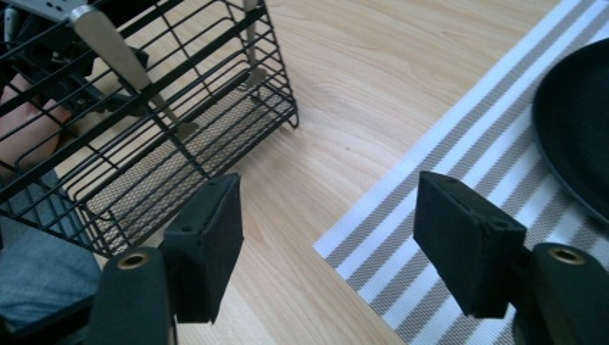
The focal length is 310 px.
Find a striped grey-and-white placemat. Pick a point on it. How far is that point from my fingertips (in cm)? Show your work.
Where the fingertips would meet: at (328, 190), depth ≈ 11.2 cm
Striped grey-and-white placemat: at (476, 147), depth ≈ 26.3 cm
Forward = object depth − fingertip depth = 26.3 − 11.2 = 15.1 cm
Right of the fingertips ≈ 13.7 cm
Down from the fingertips ≈ -2.8 cm
Distance = √(forward² + right² + down²) = √(15.1² + 13.7² + (-2.8)²) = 20.6 cm
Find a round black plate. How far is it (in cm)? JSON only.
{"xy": [572, 97], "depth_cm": 25.2}
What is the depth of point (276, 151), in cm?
30.3
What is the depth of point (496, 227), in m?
0.066
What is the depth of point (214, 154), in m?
0.311
